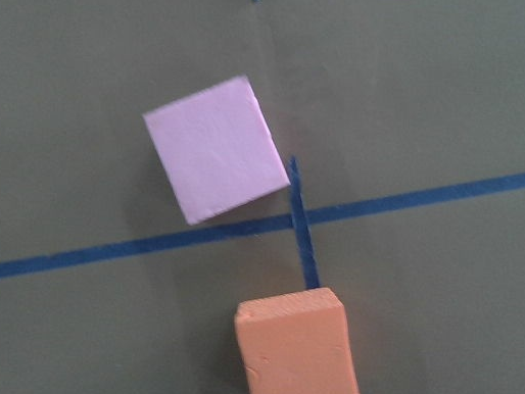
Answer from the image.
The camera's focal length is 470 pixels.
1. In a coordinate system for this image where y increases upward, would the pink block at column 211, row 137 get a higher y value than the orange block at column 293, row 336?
yes
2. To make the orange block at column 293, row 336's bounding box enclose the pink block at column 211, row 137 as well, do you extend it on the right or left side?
left
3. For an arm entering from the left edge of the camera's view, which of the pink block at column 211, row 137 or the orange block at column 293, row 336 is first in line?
the pink block
